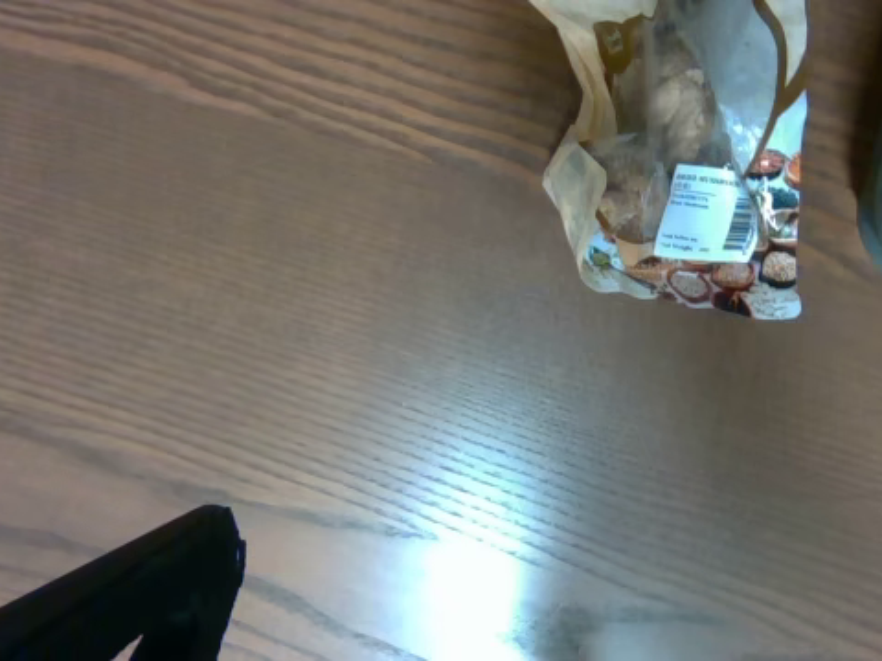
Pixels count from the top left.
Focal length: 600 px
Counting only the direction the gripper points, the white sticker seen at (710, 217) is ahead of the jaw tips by 18.4 centimeters.
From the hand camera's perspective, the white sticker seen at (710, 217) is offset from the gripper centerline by 0.2 centimeters up.
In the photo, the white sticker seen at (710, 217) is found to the right of the gripper.
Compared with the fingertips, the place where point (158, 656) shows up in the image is lower.
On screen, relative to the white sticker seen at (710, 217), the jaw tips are lower.
